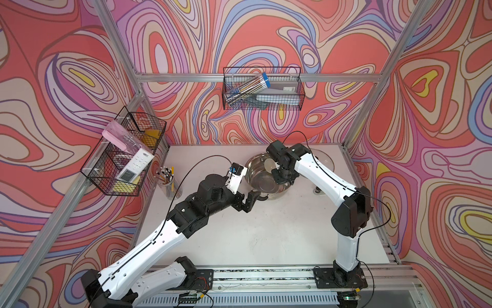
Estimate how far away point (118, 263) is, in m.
0.412
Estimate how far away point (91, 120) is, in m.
0.673
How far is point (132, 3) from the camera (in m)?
0.711
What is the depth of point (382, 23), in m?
0.767
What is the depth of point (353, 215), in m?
0.485
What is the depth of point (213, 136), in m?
1.219
